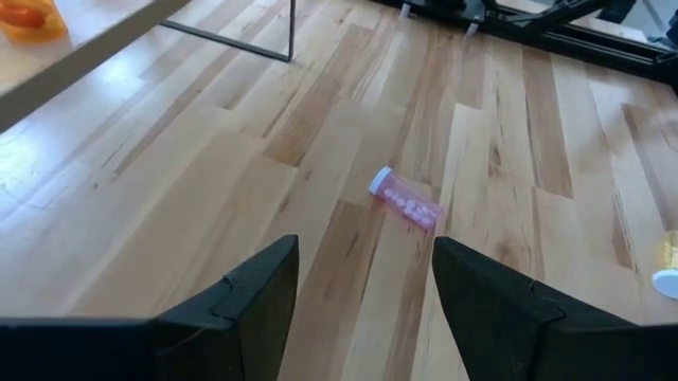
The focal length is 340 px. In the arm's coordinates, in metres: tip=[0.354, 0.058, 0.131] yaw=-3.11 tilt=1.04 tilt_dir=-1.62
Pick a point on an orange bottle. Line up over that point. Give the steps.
Orange bottle: pixel (32, 21)
Where the gripper would land: (329, 364)
Gap right in the image ≈ -0.144 m
Gap up in the image ≈ 0.095 m
Image right, in the arm's axes = (cos(yaw), sin(yaw)) = (cos(-3.11), sin(-3.11)) = (-1.000, -0.032)
Image up, in the arm's axes = (-sin(yaw), cos(yaw)) = (0.032, -1.000)
Move = gap right * image right + gap up * image up = -0.144 * (-1.000, -0.032) + 0.095 * (0.032, -1.000) = (0.147, -0.090) m
Goal = tip + move = (0.354, 0.058) + (0.147, -0.090) = (0.501, -0.032) m
Length of the move = sqrt(0.147^2 + (-0.090)^2) = 0.172 m
Lined up before moving (within 0.02 m)? 0.172 >= 0.02, so no
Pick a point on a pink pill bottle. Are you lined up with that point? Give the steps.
Pink pill bottle: pixel (389, 186)
Where the gripper would land: (329, 364)
Gap right in the image ≈ 0.047 m
Gap up in the image ≈ 0.140 m
Image right, in the arm's axes = (cos(yaw), sin(yaw)) = (cos(-3.11), sin(-3.11)) = (-1.000, -0.032)
Image up, in the arm's axes = (-sin(yaw), cos(yaw)) = (0.032, -1.000)
Move = gap right * image right + gap up * image up = 0.047 * (-1.000, -0.032) + 0.140 * (0.032, -1.000) = (-0.043, -0.142) m
Goal = tip + move = (0.354, 0.058) + (-0.043, -0.142) = (0.311, -0.084) m
Length of the move = sqrt((-0.043)^2 + (-0.142)^2) = 0.148 m
Lined up (within 0.02 m)? 0.148 >= 0.02, so no
